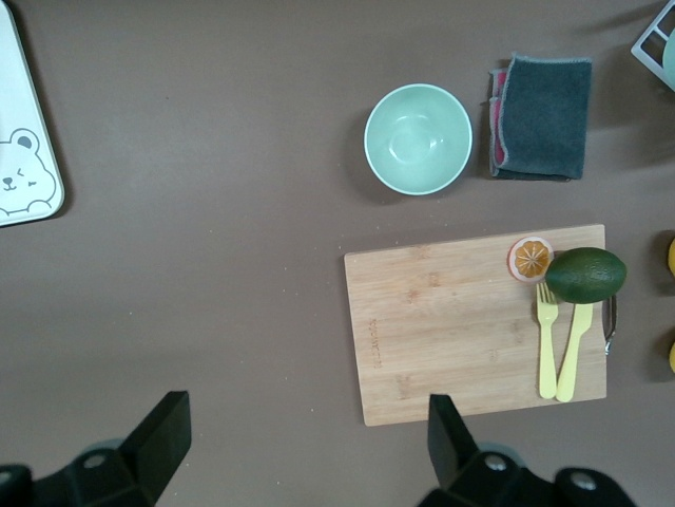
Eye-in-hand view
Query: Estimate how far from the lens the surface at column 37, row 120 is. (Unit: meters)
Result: 0.497 m.
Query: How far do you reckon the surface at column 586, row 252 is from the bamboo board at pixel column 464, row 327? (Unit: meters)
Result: 0.168 m.
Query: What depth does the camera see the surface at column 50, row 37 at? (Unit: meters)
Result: 0.487 m.
